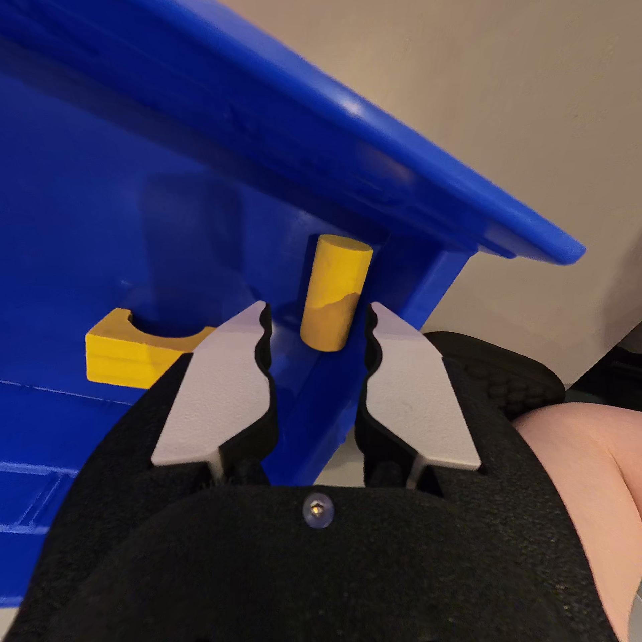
(1) What's the distance between the surface at (465, 567) and the surface at (605, 289)? Measure in centimetres. Number only.
Solution: 25.9
(2) Guess how far the surface at (613, 51) is from the lens. Measure in centimetres. Number only.
Solution: 13.2
(3) Estimate the distance from the camera to the surface at (465, 567). Measure in centimetres. Number only.
Solution: 4.3
(4) Need the farther of the surface at (625, 244) and the surface at (342, 128) from the camera.
Solution: surface at (625, 244)
(5) From where this photo was taken, how far away is the surface at (605, 289)? Measure in centimetres. Number only.
Solution: 20.4
